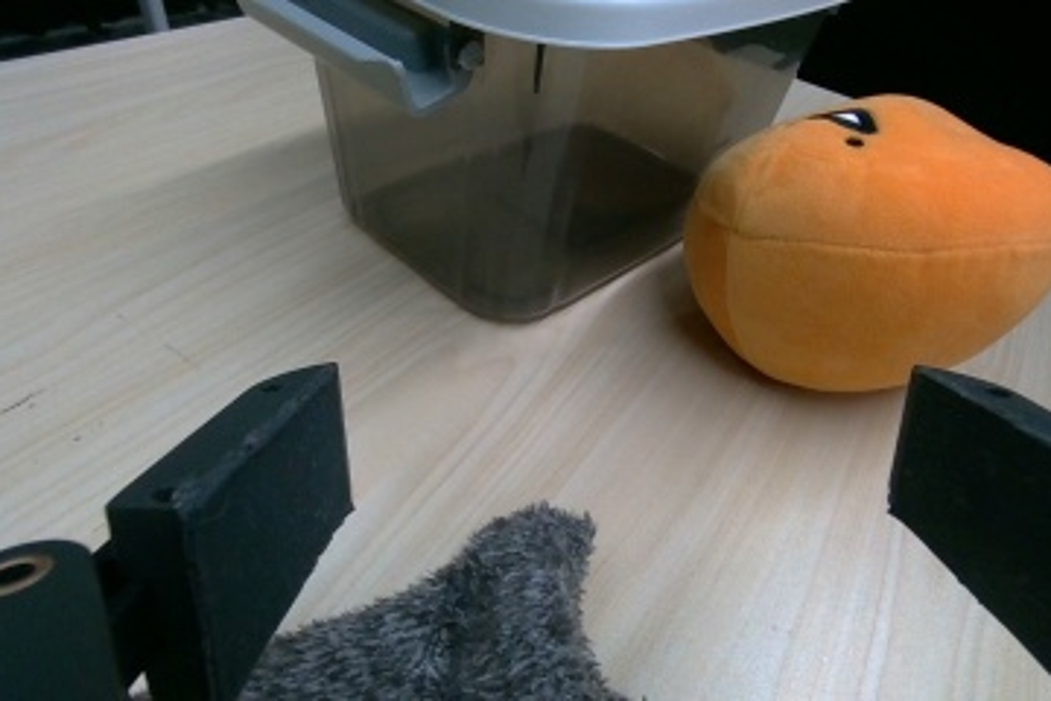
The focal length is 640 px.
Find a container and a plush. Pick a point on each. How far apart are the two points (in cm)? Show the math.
Container: pixel (535, 118), depth ~ 19.1 cm
Plush: pixel (883, 232), depth ~ 19.6 cm
Difference across the image ~ 11.2 cm
Depth difference = 19.6 - 19.1 = 0.5 cm
Distance = sqrt(difference across the image**2 + depth difference**2) = sqrt(11.2**2 + 0.5**2) = 11.2 cm
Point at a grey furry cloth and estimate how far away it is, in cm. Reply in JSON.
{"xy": [474, 635], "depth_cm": 14.8}
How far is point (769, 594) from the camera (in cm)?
19.5
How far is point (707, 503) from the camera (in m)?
0.216
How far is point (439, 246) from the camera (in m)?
0.251
